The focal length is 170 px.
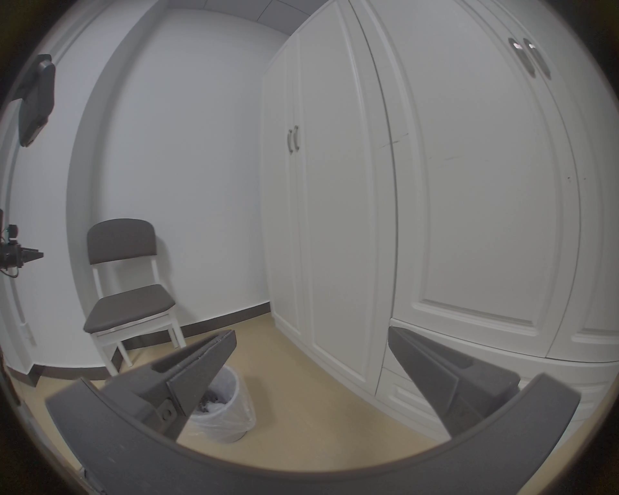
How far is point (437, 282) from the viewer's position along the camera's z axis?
29.9 cm

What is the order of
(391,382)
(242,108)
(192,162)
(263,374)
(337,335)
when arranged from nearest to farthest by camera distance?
1. (391,382)
2. (337,335)
3. (263,374)
4. (192,162)
5. (242,108)

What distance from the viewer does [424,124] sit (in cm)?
26.0

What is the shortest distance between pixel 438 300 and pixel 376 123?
0.45 meters

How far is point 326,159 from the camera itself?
0.50 m

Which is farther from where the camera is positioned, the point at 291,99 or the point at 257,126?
the point at 257,126

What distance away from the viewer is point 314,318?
68.9 cm

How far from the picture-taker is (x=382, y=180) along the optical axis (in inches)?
14.65

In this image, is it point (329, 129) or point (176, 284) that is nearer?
point (329, 129)

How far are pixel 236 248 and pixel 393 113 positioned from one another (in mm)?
1115

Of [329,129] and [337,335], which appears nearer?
[329,129]

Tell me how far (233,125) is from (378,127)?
3.648 ft

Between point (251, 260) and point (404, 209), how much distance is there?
107.2 cm

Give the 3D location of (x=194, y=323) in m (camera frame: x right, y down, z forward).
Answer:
(-0.780, 0.505, 0.938)

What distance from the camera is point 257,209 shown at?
1165 millimetres

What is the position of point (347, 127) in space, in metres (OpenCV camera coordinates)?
(0.111, -0.356, 0.417)

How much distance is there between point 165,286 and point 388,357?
1200 millimetres

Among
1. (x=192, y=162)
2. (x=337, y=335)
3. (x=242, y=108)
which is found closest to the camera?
(x=337, y=335)

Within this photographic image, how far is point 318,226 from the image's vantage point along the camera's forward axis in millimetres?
587

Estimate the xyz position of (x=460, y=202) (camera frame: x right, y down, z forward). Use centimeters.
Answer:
(29.0, -9.0, 24.4)

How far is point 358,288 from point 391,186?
0.983 feet

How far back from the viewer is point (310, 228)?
0.62 m

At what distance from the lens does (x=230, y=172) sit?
101.2 cm
